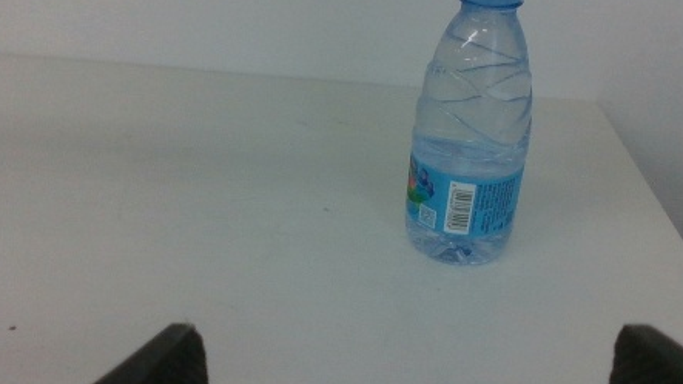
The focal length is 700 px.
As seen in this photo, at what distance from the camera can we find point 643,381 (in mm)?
102

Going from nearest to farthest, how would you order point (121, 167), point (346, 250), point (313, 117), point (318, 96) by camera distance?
point (346, 250) < point (121, 167) < point (313, 117) < point (318, 96)

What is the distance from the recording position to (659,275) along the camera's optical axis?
0.417 m

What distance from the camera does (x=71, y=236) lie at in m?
0.412

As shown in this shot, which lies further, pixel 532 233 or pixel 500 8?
pixel 532 233

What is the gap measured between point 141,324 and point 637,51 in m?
0.486

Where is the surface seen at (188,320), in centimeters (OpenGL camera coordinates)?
(-7.7, -6.5, -36.1)

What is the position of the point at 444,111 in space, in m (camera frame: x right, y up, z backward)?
(0.056, 0.043, -0.372)

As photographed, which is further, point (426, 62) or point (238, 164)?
point (426, 62)

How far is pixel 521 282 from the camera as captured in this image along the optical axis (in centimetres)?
40.3

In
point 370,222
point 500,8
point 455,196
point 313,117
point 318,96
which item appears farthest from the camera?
point 318,96

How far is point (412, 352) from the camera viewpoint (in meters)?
0.351

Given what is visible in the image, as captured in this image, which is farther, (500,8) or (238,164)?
(238,164)

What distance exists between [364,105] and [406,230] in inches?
7.43

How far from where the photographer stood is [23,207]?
1.424 ft

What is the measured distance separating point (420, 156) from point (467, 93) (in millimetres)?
48

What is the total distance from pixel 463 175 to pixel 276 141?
0.193 metres

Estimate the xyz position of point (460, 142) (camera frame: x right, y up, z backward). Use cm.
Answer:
(6.4, 2.7, -37.3)

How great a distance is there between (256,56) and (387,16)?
0.410ft

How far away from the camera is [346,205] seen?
1.510ft

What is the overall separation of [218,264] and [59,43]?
35.0cm

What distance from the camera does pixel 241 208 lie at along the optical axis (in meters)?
0.448

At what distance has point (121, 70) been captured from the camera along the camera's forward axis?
24.64 inches
